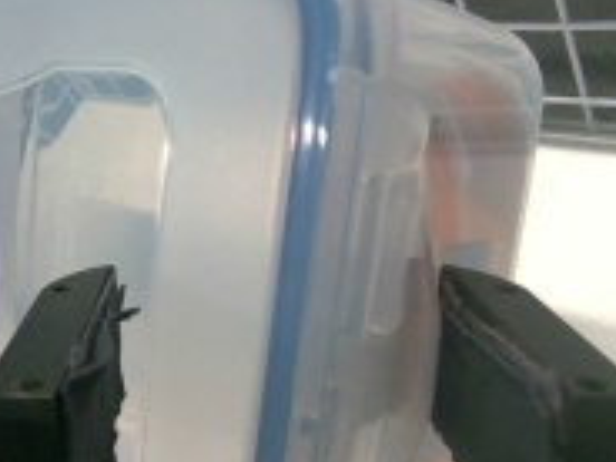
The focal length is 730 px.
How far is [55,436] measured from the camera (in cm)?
6.5

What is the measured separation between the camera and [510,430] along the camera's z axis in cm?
8.2

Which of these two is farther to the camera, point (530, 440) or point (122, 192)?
point (122, 192)

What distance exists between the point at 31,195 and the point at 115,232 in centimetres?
4.3

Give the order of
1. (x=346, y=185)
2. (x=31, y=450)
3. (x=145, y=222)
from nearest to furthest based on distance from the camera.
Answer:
(x=31, y=450)
(x=346, y=185)
(x=145, y=222)

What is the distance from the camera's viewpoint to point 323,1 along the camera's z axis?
0.084 metres

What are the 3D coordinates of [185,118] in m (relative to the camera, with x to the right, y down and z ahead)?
(-0.017, -0.016, 0.101)

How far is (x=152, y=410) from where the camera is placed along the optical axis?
0.368 feet

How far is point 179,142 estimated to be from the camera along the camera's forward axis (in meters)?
0.104

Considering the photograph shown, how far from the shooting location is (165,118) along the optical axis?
0.107m

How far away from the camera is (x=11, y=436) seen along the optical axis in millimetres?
64

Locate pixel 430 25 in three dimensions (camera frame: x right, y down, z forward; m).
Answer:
(0.016, -0.028, 0.105)

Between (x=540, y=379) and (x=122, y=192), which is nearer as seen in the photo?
(x=540, y=379)

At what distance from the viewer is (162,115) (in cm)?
10.8

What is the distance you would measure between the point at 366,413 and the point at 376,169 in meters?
0.032

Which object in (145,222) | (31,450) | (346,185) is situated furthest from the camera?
(145,222)

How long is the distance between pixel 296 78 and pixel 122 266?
5.1 cm

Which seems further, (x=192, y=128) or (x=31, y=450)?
(x=192, y=128)

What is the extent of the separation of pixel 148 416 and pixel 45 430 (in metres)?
0.050

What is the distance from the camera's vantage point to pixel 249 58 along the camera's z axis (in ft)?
0.303

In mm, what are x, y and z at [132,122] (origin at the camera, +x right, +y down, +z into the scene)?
(-29, -17, 116)
